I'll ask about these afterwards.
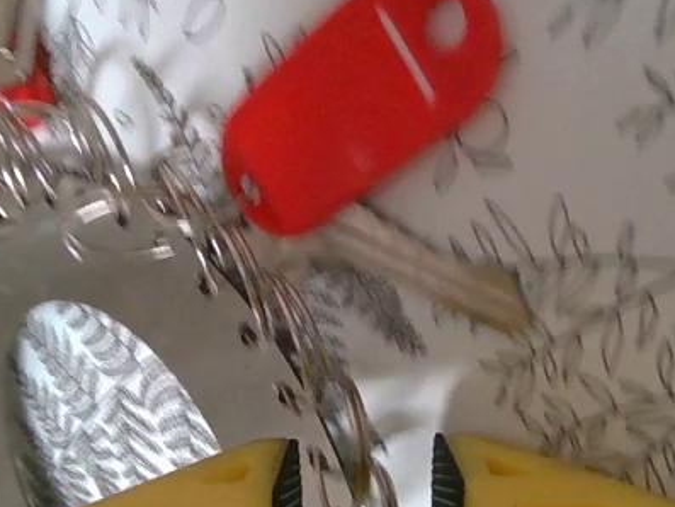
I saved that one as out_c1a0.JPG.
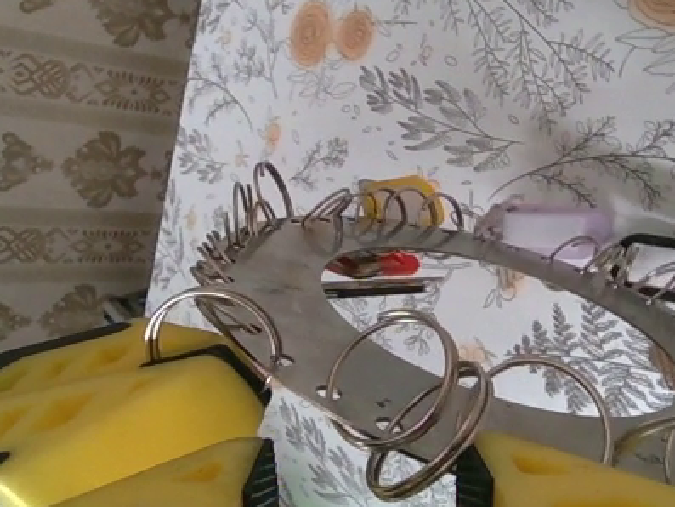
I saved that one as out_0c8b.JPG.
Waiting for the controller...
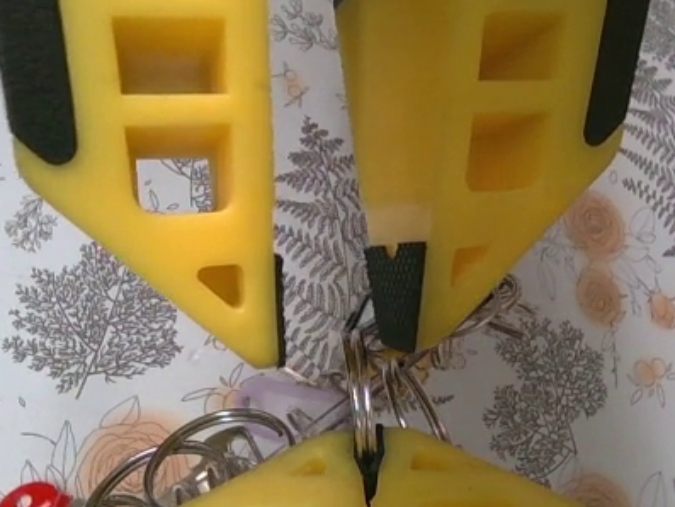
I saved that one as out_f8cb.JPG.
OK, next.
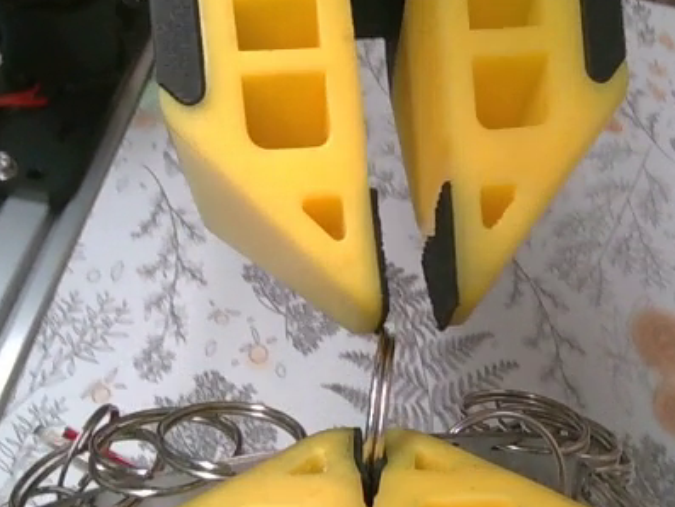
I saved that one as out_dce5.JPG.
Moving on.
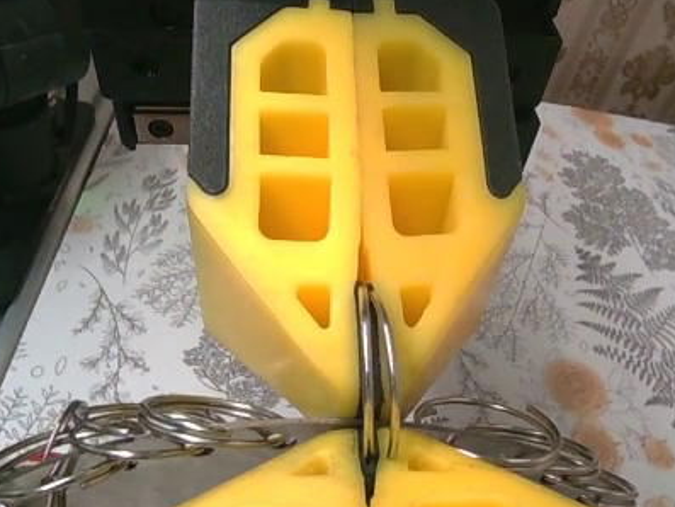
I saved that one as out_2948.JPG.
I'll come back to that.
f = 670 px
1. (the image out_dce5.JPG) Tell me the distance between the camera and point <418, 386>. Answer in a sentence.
I'd say 12.9 inches.
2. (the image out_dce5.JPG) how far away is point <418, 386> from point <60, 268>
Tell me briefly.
About 7.4 inches apart.
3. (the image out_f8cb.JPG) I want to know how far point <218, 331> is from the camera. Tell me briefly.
Depth: 3.1 inches.
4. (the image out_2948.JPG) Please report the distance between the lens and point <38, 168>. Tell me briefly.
16.1 inches or so.
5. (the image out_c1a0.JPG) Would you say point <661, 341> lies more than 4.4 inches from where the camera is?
Nope
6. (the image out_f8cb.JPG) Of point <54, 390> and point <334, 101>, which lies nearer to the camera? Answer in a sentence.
The closer one is point <54, 390>.
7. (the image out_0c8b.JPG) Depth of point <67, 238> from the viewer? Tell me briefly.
Approximately 22.9 inches.
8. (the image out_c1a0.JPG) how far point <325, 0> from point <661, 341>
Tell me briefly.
About 2.3 inches apart.
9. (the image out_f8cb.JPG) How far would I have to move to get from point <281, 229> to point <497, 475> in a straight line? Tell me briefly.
Estimated: 8.8 inches.
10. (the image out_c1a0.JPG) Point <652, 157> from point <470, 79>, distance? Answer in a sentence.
I'd say 0.8 inches.
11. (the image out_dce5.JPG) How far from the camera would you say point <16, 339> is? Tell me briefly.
About 12.2 inches.
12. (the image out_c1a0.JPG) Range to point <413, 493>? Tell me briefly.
Approximately 3.9 inches.
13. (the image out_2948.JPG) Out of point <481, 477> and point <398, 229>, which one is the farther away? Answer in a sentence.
My answer is point <398, 229>.
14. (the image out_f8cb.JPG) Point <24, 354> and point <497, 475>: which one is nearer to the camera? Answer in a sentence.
Point <497, 475> is in front.
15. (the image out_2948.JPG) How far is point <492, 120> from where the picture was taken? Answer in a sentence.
It's 4.1 inches away.
